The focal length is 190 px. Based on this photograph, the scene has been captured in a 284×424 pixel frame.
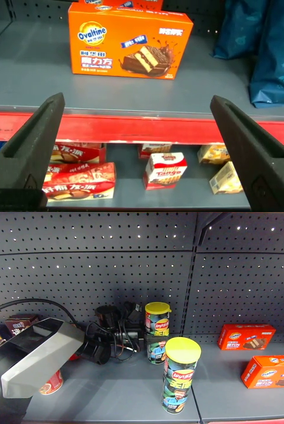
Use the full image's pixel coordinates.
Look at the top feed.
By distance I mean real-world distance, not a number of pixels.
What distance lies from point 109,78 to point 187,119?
0.465ft

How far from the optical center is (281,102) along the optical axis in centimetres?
33.5

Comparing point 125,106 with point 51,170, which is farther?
point 51,170

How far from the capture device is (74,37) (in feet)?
0.895

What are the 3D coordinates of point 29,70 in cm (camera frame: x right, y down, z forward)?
(-18.8, -6.0, 30.8)

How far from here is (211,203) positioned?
2.039ft

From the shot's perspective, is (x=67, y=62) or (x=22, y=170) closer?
(x=22, y=170)

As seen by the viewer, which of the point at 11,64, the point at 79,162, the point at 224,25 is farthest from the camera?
the point at 79,162

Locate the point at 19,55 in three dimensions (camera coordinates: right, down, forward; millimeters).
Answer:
(-227, -95, 337)

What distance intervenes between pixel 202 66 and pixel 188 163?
414 mm

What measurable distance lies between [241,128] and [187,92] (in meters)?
0.237

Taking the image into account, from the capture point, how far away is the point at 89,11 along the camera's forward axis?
0.846 feet

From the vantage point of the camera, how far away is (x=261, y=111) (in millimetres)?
320

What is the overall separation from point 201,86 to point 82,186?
1.275 feet

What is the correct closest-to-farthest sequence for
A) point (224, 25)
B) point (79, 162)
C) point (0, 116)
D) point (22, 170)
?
1. point (22, 170)
2. point (0, 116)
3. point (224, 25)
4. point (79, 162)

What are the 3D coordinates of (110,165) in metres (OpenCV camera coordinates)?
(-0.086, 0.164, 0.526)

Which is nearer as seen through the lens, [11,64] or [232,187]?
[11,64]

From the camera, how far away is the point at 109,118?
26.5 centimetres

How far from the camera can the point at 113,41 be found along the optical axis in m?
0.286

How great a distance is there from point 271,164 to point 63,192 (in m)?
0.538

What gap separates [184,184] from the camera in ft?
2.116

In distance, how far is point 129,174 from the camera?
629 mm

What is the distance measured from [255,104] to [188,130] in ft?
0.406
